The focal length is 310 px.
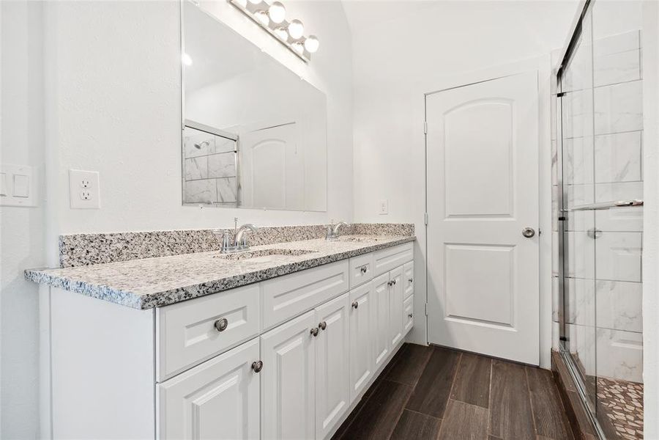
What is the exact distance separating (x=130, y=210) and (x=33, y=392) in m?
0.60

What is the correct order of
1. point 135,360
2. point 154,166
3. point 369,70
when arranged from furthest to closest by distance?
point 369,70, point 154,166, point 135,360

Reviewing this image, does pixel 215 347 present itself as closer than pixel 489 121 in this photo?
Yes

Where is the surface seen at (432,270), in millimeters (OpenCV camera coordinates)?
(771, 376, 2314)

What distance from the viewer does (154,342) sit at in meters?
0.62

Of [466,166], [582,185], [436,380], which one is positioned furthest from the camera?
[466,166]

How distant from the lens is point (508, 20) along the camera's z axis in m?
2.10

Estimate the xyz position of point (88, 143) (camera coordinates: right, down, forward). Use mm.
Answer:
(-777, -247, 995)

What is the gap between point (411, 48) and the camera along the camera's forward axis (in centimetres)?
242

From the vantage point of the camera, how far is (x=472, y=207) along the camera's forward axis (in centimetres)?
218

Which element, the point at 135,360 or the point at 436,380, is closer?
the point at 135,360

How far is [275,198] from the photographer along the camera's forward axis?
1803 millimetres

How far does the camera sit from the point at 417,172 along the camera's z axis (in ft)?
7.74

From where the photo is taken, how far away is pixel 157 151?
1192 millimetres

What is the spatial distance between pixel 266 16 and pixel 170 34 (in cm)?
67

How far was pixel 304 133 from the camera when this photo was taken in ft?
6.84

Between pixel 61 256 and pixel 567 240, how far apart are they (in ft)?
7.66

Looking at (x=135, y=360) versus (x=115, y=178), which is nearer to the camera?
(x=135, y=360)

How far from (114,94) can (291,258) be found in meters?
0.84

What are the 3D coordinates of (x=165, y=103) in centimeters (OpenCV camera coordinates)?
(-65, -46, 122)

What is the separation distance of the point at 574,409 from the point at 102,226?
2092 millimetres

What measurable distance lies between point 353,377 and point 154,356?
3.34 feet

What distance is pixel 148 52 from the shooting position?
116 centimetres
